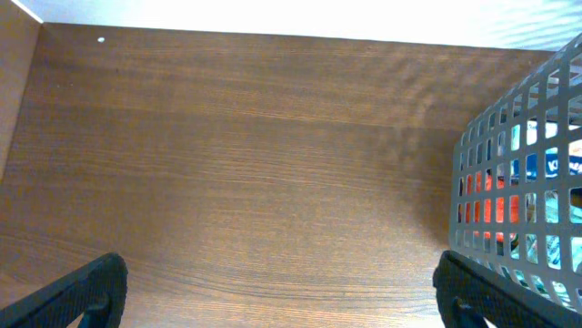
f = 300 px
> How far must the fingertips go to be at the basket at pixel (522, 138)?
299 mm
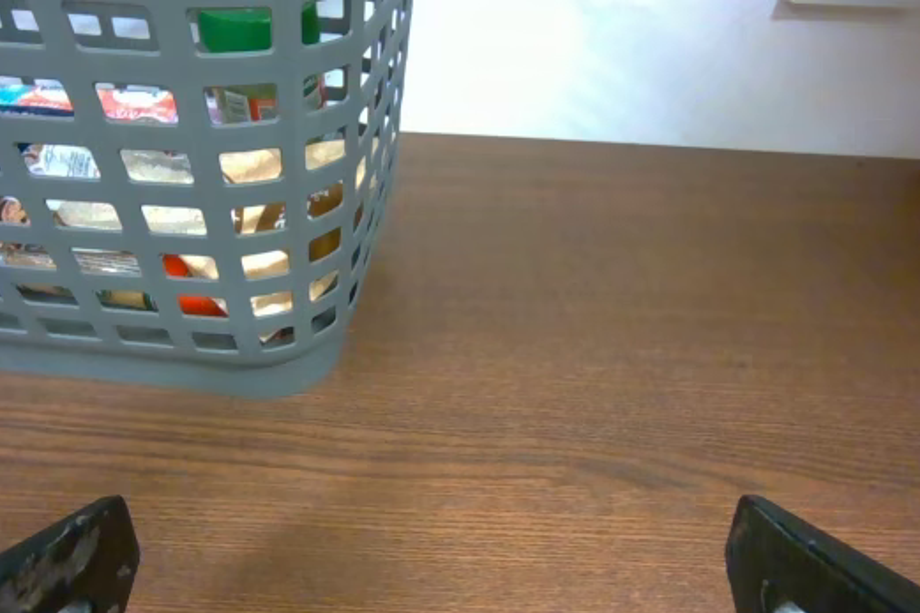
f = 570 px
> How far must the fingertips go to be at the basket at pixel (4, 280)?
251 mm
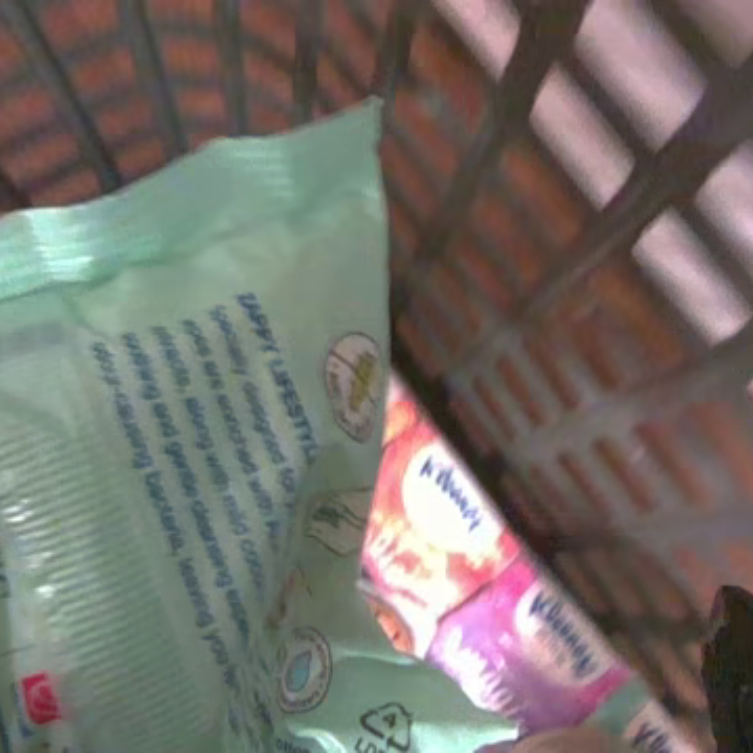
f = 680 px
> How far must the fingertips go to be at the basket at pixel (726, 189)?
90 mm
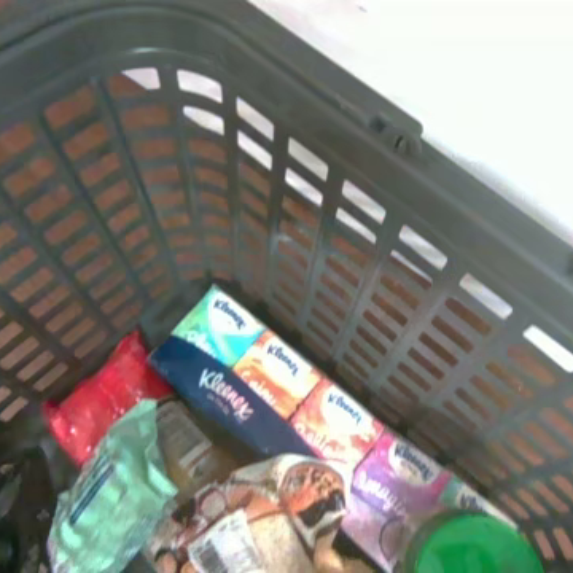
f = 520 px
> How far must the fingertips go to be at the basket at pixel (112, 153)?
262 mm
